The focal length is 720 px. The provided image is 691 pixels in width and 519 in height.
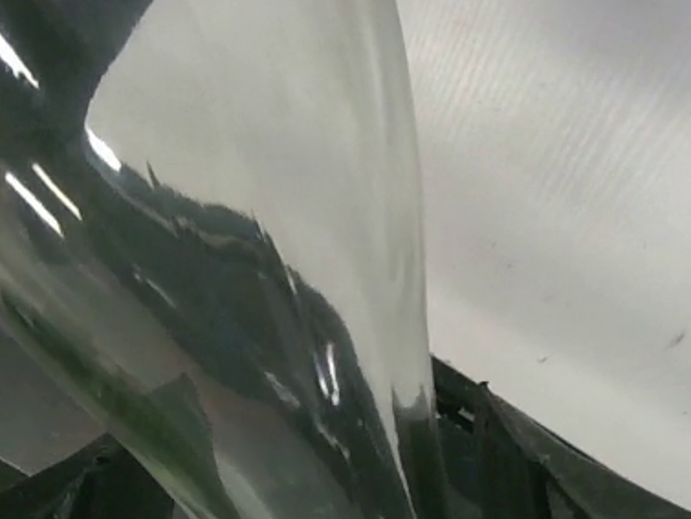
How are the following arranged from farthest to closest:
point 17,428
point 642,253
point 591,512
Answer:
point 17,428 > point 642,253 > point 591,512

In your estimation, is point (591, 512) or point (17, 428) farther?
point (17, 428)

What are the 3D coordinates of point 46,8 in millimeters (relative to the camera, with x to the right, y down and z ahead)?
(-64, -54, 159)

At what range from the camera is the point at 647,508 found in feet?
0.271

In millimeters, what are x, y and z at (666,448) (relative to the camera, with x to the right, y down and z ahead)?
(165, 97, 360)

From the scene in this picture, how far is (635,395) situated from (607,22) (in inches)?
7.05

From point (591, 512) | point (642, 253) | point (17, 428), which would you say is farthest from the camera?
point (17, 428)

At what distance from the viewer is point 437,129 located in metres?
0.348

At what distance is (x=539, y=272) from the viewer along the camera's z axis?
1.157 feet

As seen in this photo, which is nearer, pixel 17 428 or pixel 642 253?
pixel 642 253

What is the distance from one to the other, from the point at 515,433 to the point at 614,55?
231 mm

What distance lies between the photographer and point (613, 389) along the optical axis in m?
0.361

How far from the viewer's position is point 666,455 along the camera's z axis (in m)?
0.361

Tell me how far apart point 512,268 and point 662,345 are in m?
0.080

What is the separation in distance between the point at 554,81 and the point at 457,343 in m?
0.149

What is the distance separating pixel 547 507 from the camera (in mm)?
89

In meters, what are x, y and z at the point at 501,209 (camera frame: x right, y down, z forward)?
(0.075, -0.023, 0.349)

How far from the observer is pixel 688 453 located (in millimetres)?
355

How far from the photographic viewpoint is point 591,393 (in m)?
0.367

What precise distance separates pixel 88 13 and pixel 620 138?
230 millimetres

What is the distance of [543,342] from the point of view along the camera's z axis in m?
0.368

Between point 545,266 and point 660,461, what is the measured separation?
0.401ft
